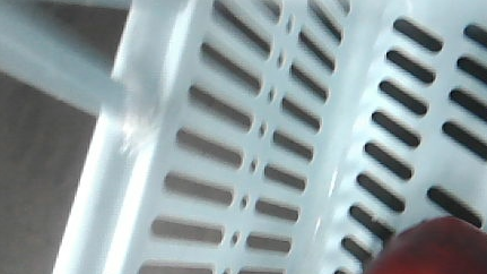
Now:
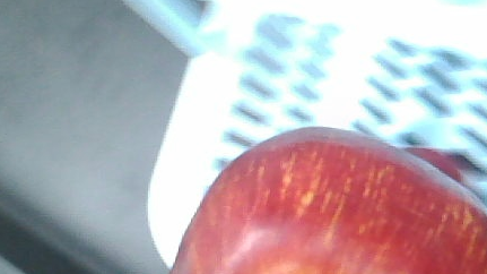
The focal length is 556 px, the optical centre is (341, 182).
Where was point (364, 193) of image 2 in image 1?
moved
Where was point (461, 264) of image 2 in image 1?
moved
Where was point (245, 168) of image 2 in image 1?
moved
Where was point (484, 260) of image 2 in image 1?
moved
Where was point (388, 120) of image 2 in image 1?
[409, 174]
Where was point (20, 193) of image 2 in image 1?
out of view
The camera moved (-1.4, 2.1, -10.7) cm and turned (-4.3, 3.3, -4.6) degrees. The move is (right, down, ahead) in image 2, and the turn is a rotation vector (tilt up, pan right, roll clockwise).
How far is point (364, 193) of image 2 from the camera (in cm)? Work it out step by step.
Match in image 1: it moved, so can't triangulate
Estimated depth ≈ 10.8 cm
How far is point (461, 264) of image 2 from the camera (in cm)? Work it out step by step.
Match in image 1: it moved, so can't triangulate
Estimated depth ≈ 10.4 cm
